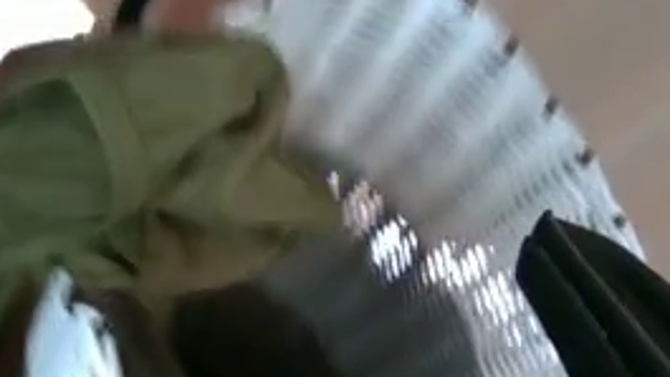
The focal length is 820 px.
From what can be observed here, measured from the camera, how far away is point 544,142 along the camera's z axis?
53.2 cm

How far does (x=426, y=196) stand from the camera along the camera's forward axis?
1.929ft

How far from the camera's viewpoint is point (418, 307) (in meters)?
0.607

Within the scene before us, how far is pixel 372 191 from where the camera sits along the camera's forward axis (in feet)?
1.973

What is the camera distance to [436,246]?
59.3 cm

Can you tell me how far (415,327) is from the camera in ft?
2.003
